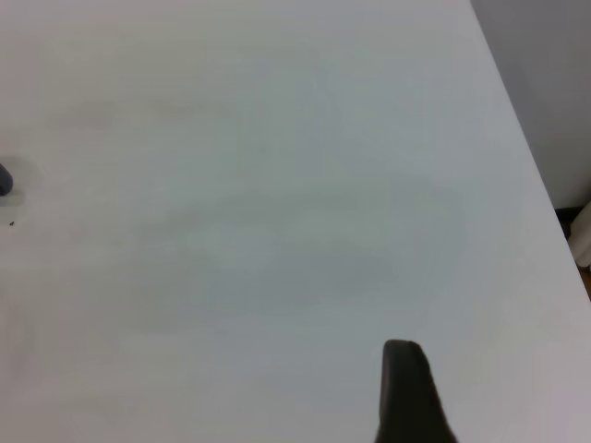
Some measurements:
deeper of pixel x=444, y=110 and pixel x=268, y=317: pixel x=444, y=110
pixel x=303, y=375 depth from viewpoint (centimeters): 47
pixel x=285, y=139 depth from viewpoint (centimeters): 58
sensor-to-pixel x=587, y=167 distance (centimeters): 137
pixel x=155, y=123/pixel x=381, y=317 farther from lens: pixel x=155, y=123
